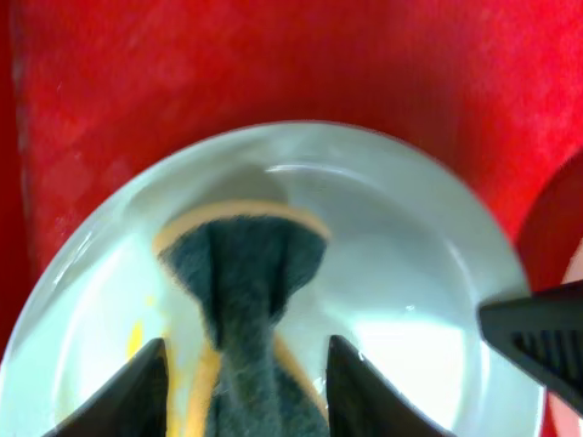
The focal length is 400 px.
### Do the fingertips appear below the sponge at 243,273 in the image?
yes

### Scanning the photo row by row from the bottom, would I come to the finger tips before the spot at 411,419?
no

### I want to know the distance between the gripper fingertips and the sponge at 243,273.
approximately 0.031m

